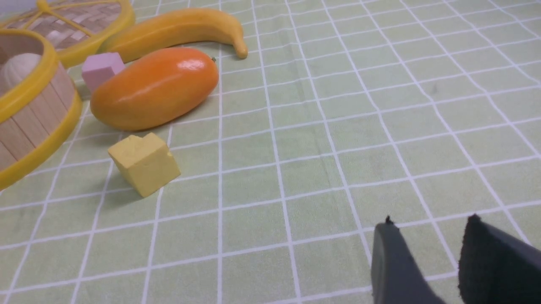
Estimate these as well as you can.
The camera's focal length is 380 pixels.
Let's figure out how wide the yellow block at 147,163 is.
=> Roughly 0.040 m.
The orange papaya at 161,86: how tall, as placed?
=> I'd say 0.055 m.
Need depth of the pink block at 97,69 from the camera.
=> Depth: 0.399 m.
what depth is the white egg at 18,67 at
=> It's roughly 0.365 m from the lens.
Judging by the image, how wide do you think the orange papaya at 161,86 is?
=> It's about 0.063 m across.
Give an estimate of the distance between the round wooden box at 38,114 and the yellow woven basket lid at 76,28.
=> Straight line: 0.219 m.
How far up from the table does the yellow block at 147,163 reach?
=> It stands 0.035 m high.
